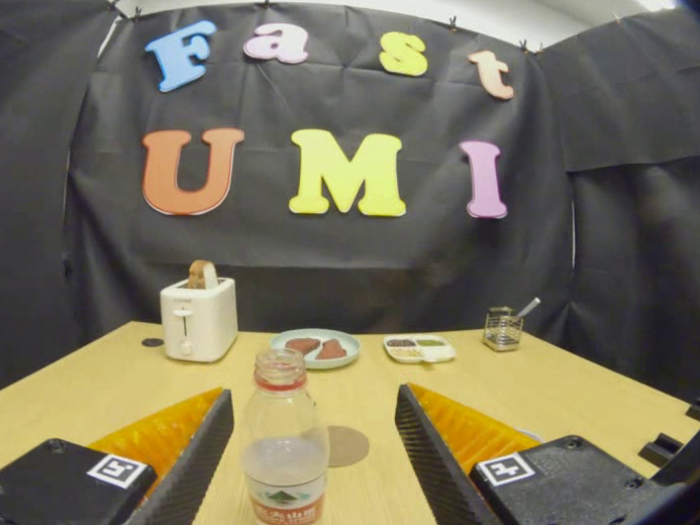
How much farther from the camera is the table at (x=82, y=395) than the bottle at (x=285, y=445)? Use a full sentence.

Relative to the camera, the table at (x=82, y=395) is deeper than the bottle at (x=285, y=445) by 19.7 cm.

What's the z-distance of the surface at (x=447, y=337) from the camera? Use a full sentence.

By my estimate, the surface at (x=447, y=337) is 85.2 cm from the camera.

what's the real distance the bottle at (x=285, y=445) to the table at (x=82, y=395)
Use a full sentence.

Measured point to point, the bottle at (x=285, y=445) and the table at (x=82, y=395) are 45.3 cm apart.

